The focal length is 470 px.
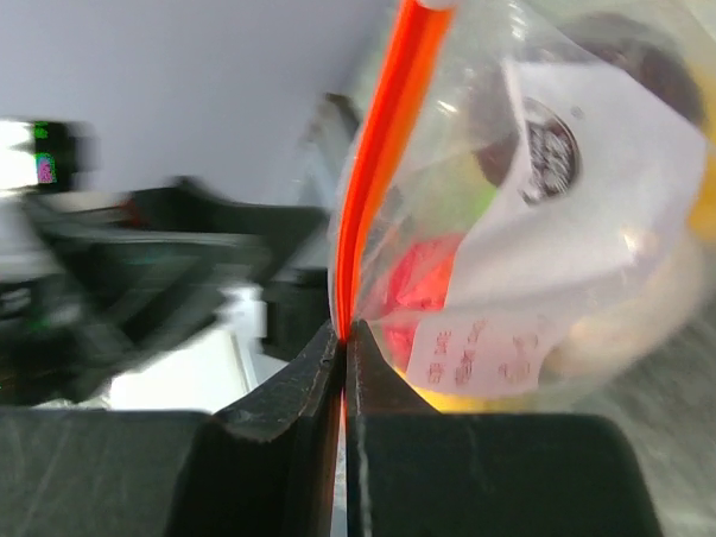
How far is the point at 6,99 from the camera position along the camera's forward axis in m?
0.479

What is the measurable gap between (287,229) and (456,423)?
0.272m

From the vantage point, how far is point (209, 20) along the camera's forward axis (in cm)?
47.7

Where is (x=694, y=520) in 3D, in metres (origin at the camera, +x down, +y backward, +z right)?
(0.147, -0.265, 0.196)

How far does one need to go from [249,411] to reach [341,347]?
0.140 feet

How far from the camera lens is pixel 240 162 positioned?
0.653 metres

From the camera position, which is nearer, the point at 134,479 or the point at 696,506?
the point at 134,479

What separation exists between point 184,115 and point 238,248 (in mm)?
427

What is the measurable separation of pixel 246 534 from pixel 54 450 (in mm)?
20

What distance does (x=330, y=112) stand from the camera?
0.605 metres

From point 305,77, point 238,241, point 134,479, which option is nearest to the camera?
point 134,479

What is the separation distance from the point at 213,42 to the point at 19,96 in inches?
8.12

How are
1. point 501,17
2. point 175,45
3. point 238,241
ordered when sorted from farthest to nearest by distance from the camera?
point 175,45, point 501,17, point 238,241

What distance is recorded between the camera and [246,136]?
61.7cm

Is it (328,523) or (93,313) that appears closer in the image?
(328,523)

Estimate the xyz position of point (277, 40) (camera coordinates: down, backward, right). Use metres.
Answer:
(-0.254, -0.519, -0.090)

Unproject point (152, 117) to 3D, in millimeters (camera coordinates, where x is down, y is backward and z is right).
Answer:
(-178, -547, -241)

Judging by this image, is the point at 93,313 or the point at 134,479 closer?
the point at 134,479

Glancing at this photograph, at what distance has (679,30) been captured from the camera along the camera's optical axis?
0.264m

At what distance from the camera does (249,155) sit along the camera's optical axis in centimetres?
64.8

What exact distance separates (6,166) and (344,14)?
1.271ft

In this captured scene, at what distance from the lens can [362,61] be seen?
54.6 cm

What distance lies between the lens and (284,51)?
0.533 metres
